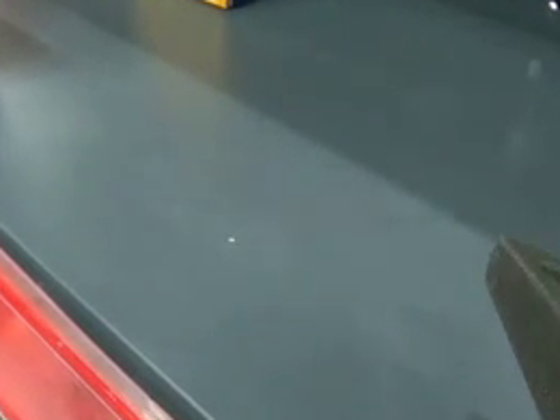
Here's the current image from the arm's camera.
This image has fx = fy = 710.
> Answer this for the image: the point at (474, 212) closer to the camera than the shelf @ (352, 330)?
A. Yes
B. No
B.
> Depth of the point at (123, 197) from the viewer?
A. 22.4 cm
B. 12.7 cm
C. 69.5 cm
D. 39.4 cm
A.
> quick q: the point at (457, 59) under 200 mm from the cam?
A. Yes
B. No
B.
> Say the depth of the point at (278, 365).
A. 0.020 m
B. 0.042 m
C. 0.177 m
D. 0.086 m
C.
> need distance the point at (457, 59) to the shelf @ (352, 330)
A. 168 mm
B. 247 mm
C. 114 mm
A.
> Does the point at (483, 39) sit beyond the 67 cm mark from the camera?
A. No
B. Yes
A.
